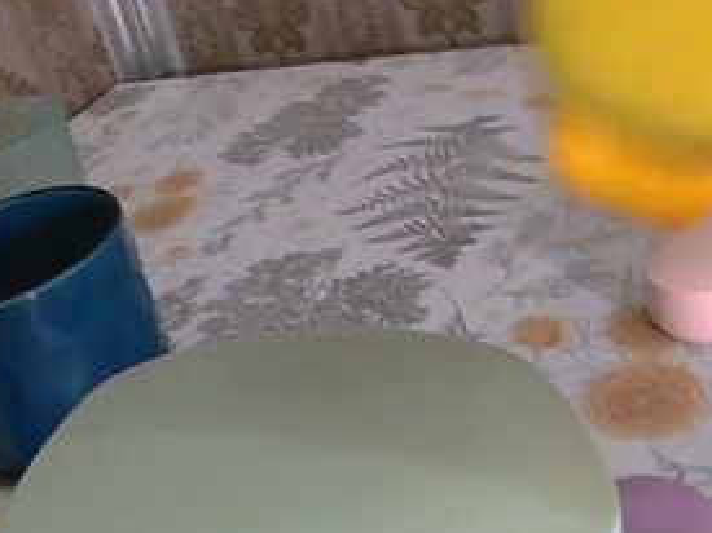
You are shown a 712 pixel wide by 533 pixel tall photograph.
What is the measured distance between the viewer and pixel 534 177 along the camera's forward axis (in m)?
0.49

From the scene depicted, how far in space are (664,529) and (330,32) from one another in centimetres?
57.3

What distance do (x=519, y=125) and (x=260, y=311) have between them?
0.19 m

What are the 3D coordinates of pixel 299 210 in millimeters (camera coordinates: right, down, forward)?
(-30, -29, 521)

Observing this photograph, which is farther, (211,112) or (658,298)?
(211,112)

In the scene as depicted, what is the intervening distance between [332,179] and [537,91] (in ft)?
0.44

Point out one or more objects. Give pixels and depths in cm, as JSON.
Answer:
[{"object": "blue mug", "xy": [24, 316], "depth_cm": 32.0}]

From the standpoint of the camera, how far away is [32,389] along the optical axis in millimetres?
334

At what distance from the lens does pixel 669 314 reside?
0.36 meters

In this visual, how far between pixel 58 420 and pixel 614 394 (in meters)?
0.19

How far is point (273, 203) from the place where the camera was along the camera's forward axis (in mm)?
537

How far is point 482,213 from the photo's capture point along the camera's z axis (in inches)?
18.62

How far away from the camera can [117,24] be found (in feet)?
2.62

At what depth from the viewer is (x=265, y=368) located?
3.27 inches

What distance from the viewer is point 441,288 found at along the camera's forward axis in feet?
1.40

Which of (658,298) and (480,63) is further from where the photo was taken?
(480,63)

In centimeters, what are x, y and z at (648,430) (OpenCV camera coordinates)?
(9.3, 5.2, 32.7)

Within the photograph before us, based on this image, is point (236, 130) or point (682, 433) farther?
point (236, 130)
